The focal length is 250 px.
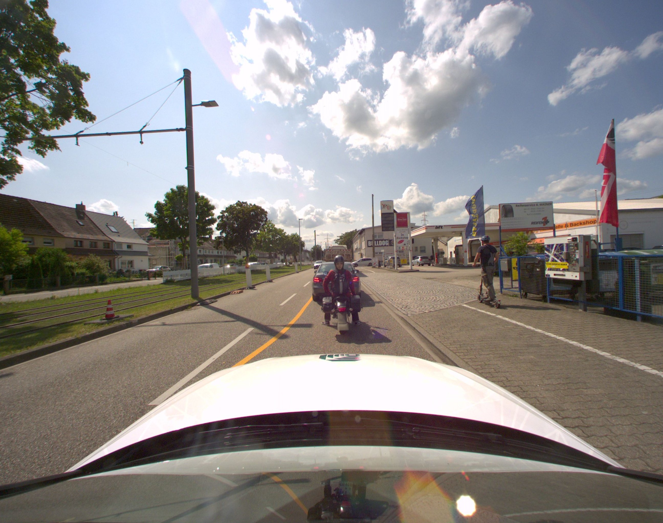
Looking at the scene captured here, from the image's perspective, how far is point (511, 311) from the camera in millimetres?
6118

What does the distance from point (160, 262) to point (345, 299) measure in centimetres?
5555

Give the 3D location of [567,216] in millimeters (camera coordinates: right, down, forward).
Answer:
(22497, -4176, 24138)

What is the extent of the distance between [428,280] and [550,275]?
835 centimetres

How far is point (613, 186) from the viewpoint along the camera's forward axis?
8.91 meters

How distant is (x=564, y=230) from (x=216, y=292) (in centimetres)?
3141

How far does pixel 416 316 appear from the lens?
6.23m

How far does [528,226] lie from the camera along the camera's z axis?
29.0 ft

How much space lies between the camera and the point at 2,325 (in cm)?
732

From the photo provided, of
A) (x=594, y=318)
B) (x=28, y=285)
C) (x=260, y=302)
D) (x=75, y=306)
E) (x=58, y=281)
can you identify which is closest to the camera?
(x=594, y=318)

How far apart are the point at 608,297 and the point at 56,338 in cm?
1200

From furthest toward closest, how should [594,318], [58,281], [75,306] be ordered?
1. [58,281]
2. [75,306]
3. [594,318]

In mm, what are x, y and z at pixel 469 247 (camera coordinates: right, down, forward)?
(22823, -2050, 42429)

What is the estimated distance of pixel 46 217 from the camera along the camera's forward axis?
102 feet

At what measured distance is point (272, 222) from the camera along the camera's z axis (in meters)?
61.6

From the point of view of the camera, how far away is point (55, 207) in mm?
33418

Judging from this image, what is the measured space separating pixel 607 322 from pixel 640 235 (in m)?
26.5

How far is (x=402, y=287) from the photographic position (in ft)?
40.2

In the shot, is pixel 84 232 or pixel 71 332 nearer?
pixel 71 332

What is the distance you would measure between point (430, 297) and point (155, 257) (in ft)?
182

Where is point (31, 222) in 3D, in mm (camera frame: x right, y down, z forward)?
(-35061, -4226, 28585)

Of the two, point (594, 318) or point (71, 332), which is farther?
point (71, 332)

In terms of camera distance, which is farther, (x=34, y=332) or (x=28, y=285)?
(x=28, y=285)
